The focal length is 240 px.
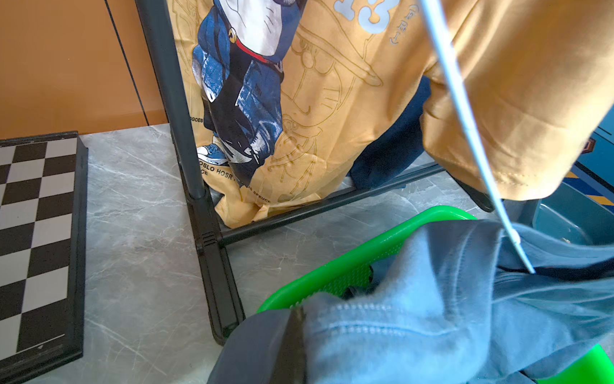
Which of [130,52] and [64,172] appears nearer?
[64,172]

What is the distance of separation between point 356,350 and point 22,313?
1.184ft

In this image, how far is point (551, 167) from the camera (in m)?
0.161

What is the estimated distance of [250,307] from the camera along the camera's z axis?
0.331m

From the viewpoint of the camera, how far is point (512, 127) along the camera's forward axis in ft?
0.525

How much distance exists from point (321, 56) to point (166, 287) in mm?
323

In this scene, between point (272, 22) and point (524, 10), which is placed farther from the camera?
point (272, 22)

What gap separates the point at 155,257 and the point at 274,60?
0.293 m

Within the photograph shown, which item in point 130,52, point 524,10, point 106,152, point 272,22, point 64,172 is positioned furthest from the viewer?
point 106,152

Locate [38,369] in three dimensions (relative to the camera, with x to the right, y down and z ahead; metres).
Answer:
(-0.272, 0.167, 0.254)

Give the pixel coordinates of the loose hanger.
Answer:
(457,82)

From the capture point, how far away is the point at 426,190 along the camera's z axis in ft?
1.730

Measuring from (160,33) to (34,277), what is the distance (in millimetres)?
287

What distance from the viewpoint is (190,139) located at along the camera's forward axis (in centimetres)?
28.7

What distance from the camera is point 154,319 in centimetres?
30.2

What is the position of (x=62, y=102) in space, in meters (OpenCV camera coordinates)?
(-0.408, -0.140, 0.401)

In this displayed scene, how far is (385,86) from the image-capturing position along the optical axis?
0.204m

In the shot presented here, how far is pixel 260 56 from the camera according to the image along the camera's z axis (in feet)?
0.919
